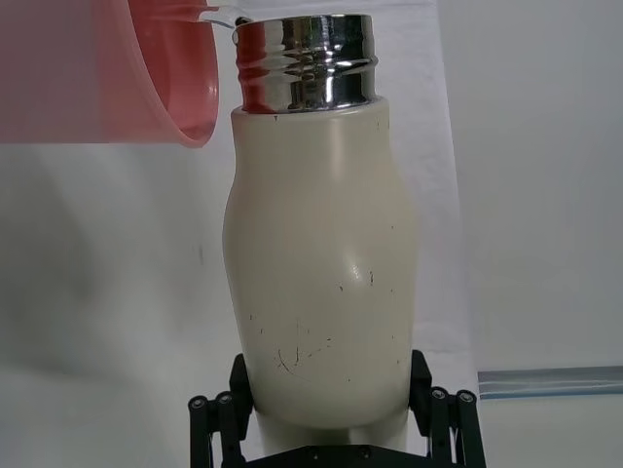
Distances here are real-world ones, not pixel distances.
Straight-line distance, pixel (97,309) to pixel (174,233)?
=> 10.5 centimeters
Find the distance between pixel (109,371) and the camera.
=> 19.6 centimeters
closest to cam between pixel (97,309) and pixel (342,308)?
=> pixel (342,308)
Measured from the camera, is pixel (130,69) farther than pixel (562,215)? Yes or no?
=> no
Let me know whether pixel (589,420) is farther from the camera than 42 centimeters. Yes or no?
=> yes
